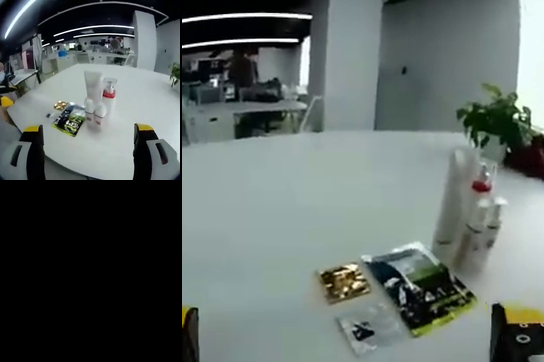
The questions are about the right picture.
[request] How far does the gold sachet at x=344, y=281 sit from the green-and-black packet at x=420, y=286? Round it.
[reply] 0.11 meters
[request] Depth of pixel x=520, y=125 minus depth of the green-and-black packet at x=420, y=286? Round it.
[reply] 0.54 meters
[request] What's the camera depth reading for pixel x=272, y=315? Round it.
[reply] 0.26 meters
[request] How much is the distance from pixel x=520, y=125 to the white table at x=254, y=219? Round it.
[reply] 1.01 meters
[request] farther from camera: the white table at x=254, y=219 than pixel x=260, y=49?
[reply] No
